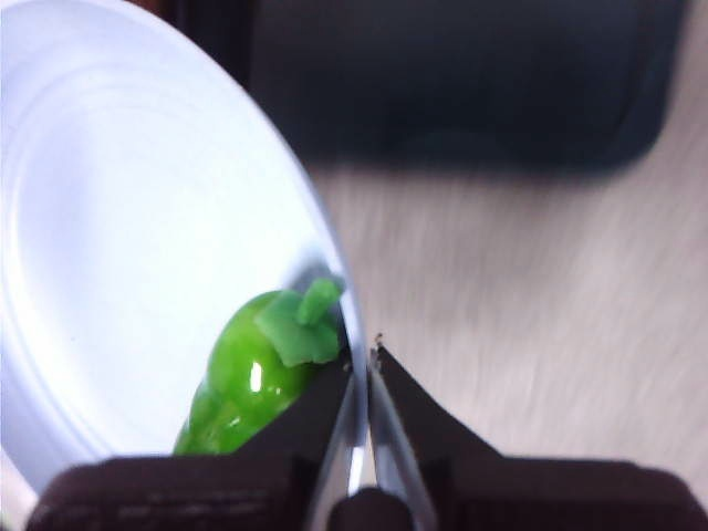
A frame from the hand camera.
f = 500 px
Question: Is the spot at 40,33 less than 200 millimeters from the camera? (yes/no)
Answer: yes

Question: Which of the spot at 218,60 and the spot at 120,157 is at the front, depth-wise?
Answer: The closer one is the spot at 120,157.

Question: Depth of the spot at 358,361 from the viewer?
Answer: The spot at 358,361 sits about 115 millimeters away.

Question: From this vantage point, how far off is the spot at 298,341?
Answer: I'd say 116 millimeters.

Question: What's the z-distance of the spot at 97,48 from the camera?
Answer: The camera is 144 millimeters from the spot at 97,48.

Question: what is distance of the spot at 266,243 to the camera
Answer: Around 146 millimeters.

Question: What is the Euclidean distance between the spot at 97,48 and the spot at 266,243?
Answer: Somewhere around 74 millimeters.

